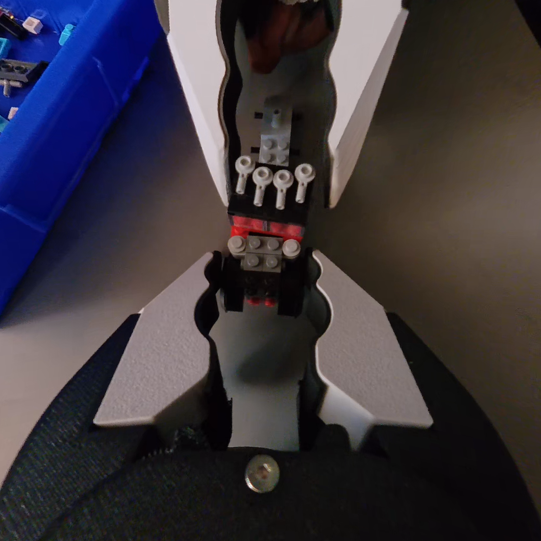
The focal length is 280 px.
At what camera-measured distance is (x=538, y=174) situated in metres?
0.181

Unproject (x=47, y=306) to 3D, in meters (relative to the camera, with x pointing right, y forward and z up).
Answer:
(-0.118, 0.142, -0.020)

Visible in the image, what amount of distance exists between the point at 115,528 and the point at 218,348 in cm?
10.0

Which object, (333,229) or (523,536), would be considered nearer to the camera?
(523,536)

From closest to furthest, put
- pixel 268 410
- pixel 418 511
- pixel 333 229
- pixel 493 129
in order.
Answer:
pixel 418 511 < pixel 268 410 < pixel 333 229 < pixel 493 129

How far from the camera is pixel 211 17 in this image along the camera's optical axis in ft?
0.338

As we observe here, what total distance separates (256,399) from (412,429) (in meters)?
0.088

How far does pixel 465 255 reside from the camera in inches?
6.41

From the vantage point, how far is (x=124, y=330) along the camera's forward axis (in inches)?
3.32

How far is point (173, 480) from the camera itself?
1.84 inches

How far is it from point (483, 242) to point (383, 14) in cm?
12.9

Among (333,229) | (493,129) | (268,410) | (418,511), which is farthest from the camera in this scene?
(493,129)

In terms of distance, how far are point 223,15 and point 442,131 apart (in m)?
0.150

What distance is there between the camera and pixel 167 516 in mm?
42

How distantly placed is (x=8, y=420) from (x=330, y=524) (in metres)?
0.161

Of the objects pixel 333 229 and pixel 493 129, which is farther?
pixel 493 129

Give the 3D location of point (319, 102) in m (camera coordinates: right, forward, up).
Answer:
(0.031, 0.189, 0.107)

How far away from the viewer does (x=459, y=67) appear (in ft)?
0.664

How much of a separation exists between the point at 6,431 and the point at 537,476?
0.251m

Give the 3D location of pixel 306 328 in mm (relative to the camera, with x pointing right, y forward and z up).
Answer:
(18, 146, -31)

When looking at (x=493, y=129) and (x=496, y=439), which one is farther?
(x=493, y=129)

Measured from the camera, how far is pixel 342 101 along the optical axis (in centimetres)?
10.3

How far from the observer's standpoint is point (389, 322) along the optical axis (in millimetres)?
90
